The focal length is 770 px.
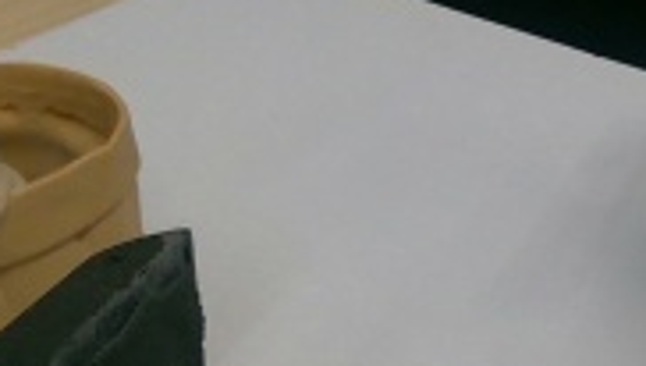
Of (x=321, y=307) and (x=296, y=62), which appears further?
(x=296, y=62)

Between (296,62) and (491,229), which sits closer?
(491,229)

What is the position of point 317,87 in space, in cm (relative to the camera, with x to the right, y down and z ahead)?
(-0.1, -4.8, 39.9)

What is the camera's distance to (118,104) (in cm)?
23.4

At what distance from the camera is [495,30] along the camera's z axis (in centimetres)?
46.2

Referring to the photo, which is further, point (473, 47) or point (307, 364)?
point (473, 47)

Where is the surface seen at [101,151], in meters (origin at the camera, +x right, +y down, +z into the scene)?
(-0.057, -0.008, 0.215)

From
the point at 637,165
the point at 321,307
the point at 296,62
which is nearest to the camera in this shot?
the point at 321,307

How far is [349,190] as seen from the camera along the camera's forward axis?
1.088ft

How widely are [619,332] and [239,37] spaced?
0.26 m

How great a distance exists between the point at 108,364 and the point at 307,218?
9.74 inches

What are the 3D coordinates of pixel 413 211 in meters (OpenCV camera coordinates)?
(0.039, 0.012, 0.321)

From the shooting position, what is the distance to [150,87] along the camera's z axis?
393 mm

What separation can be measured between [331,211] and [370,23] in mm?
178

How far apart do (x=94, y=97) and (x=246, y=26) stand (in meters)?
0.21

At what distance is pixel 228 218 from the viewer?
31.4cm

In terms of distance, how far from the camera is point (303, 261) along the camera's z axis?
296mm

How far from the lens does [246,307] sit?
275 mm

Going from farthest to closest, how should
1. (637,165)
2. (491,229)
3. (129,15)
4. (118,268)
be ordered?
(129,15), (637,165), (491,229), (118,268)

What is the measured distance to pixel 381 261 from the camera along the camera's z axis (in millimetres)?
297

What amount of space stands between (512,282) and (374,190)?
7.5 centimetres

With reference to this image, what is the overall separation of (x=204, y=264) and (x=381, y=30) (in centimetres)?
21.5

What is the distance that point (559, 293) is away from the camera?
0.28 metres
